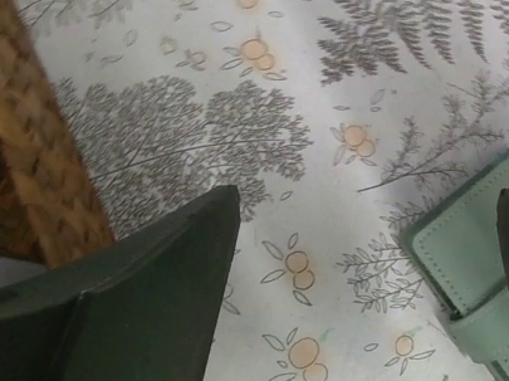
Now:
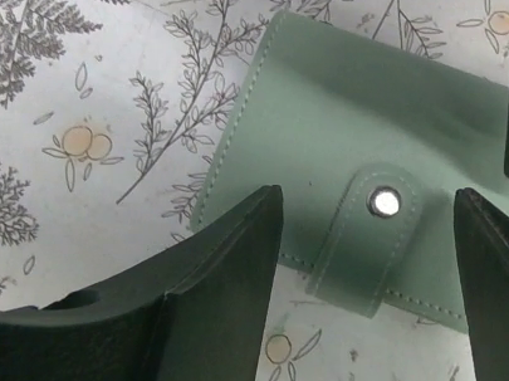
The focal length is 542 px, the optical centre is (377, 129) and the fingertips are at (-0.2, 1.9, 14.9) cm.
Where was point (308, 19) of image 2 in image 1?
out of view
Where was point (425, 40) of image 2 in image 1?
out of view
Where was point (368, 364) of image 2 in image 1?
out of view
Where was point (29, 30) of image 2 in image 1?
[362, 46]
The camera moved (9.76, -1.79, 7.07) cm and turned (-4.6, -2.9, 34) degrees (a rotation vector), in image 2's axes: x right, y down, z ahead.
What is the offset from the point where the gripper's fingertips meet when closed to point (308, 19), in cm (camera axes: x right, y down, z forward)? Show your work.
Match in image 1: out of view, so can't triangulate
Depth by eye ≈ 17.9 cm
Right of the camera = (x − centre x) × depth / focal length = (308 − 377) × 17.9 / 542 = -2.3 cm
Down from the camera = (y − centre y) × depth / focal length = (19 − 129) × 17.9 / 542 = -3.6 cm
From the fingertips = (right, down, depth) − fingertips = (-2.3, -3.6, 17.9) − (-0.2, 1.9, 14.9) = (-2.1, -5.5, 3.0) cm
Between the fingers? no
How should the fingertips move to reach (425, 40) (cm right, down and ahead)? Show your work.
Match in image 1: out of view, so can't triangulate
Depth by eye ≈ 19.0 cm
Right of the camera = (x − centre x) × depth / focal length = (425 − 377) × 19.0 / 542 = 1.7 cm
Down from the camera = (y − centre y) × depth / focal length = (40 − 129) × 19.0 / 542 = -3.1 cm
From the fingertips = (right, down, depth) − fingertips = (1.7, -3.1, 19.0) − (-0.2, 1.9, 14.9) = (1.9, -5.0, 4.1) cm
Between the fingers? no
